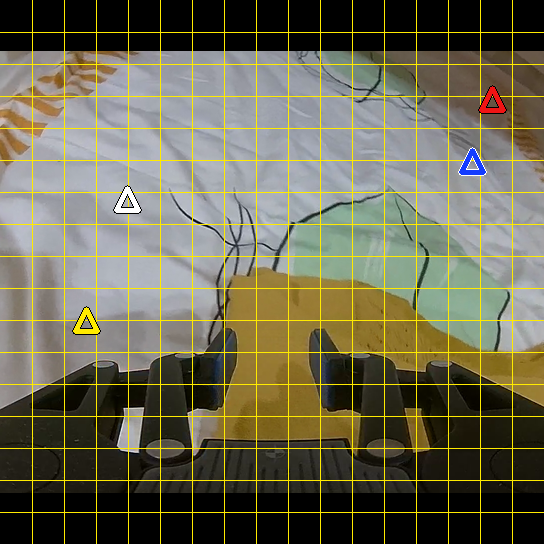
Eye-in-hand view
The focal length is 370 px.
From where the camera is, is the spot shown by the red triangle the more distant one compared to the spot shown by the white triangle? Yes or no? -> yes
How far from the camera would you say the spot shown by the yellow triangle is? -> 209 millimetres
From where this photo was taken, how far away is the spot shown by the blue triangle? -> 491 millimetres
